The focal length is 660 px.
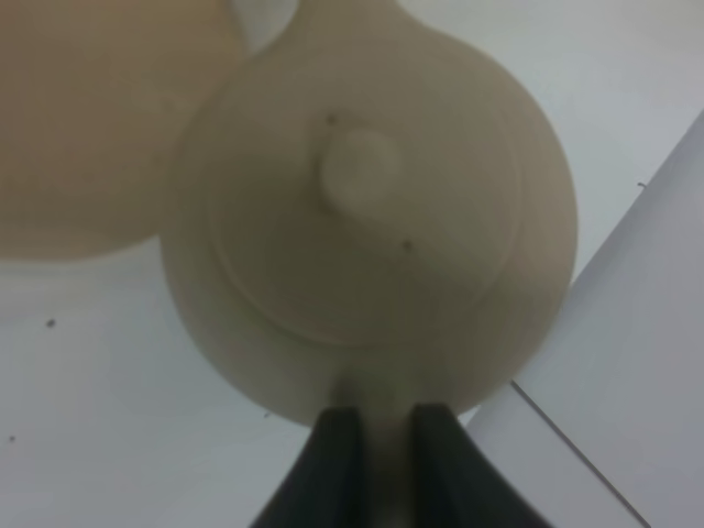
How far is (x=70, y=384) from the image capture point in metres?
0.273

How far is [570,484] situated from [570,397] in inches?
2.35

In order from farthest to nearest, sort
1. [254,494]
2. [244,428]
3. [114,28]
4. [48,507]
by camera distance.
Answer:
[254,494]
[244,428]
[48,507]
[114,28]

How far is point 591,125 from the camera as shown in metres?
0.361

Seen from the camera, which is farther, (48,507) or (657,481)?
(657,481)

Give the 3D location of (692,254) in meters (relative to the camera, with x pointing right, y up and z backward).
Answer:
(0.220, 0.009, -0.429)

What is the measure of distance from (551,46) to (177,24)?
18.0cm

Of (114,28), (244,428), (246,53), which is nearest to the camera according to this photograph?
(114,28)

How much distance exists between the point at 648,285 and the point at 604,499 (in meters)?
0.147

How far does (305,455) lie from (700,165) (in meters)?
0.418

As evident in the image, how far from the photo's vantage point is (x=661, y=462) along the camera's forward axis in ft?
1.403

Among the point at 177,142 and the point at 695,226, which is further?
the point at 695,226

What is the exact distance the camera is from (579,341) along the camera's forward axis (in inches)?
18.61

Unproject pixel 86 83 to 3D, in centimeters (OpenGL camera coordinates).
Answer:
(-7.8, 5.4, -19.7)

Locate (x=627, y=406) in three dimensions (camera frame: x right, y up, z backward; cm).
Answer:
(18.6, -9.3, -44.7)

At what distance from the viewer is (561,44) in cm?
30.7

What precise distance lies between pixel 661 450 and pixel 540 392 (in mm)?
88

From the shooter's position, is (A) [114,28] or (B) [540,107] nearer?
(A) [114,28]

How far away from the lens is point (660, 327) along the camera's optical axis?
1.439ft

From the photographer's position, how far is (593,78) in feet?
1.105

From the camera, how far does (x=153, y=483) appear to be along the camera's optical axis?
34.4 cm

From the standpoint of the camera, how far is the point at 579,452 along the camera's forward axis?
46.7 cm

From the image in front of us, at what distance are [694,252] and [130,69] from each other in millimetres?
369
